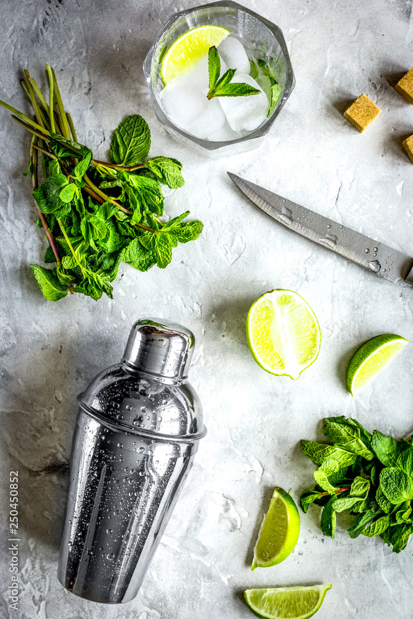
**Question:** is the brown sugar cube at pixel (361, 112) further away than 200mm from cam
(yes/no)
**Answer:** Yes

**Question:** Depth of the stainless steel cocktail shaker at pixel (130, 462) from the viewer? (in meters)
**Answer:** Roughly 0.390m

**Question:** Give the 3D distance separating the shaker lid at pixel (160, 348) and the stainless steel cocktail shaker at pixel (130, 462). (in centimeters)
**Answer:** Roughly 7.6cm

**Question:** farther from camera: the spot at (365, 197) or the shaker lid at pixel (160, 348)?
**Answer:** The spot at (365, 197)

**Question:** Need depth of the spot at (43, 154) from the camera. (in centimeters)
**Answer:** Roughly 43.7cm

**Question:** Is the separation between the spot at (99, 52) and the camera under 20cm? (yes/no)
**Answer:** No

